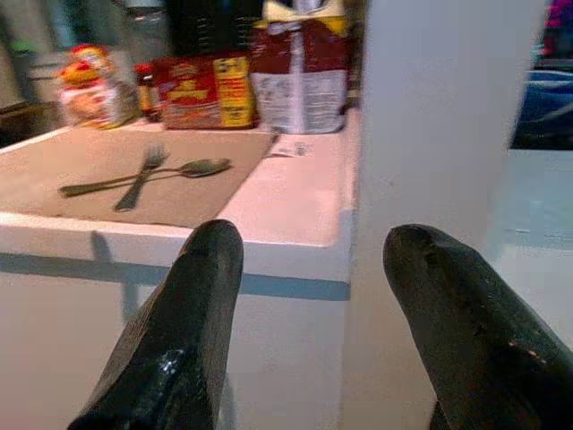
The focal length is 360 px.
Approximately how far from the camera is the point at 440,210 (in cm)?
26.5

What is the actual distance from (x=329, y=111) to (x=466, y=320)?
54.7cm

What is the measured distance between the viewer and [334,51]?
54.5 cm

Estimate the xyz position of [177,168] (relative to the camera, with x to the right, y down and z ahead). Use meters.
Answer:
(-0.139, -0.055, 0.470)

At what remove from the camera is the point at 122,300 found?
370 millimetres

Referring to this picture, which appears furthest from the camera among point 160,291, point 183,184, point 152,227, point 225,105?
point 225,105

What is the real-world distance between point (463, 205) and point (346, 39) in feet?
1.269

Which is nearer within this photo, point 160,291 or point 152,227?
point 160,291

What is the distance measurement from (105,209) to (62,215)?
0.133 ft

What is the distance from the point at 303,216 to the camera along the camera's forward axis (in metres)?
0.348

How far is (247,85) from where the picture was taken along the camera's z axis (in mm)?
606

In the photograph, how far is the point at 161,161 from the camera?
500mm

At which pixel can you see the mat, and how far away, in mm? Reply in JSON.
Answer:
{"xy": [134, 178], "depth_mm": 448}

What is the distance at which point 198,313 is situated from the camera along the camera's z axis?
6.3cm

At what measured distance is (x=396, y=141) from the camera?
0.813 feet

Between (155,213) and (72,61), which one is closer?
(155,213)

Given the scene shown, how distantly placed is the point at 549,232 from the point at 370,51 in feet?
1.205

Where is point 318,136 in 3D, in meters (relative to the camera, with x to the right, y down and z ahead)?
(0.053, -0.120, 0.581)
